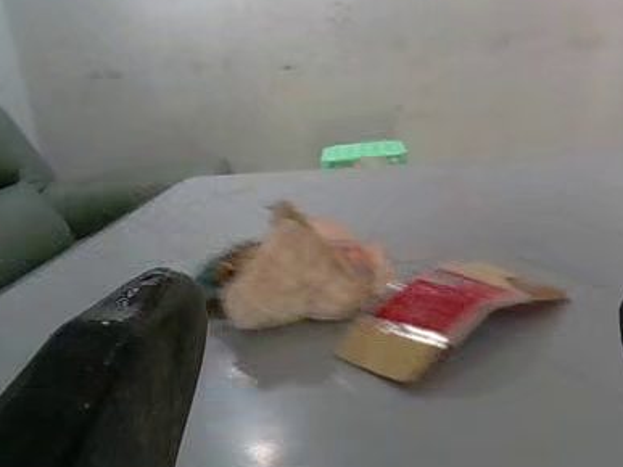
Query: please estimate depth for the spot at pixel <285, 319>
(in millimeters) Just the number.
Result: 442
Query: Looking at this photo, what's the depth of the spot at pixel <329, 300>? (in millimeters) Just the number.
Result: 447
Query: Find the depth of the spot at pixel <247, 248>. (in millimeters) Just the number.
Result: 476
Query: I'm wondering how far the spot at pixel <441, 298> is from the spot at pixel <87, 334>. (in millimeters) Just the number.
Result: 373
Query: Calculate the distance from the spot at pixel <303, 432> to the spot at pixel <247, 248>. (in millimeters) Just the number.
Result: 164
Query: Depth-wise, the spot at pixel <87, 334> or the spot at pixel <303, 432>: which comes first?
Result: spot at pixel <87, 334>
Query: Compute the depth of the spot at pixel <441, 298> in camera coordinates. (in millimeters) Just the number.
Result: 433
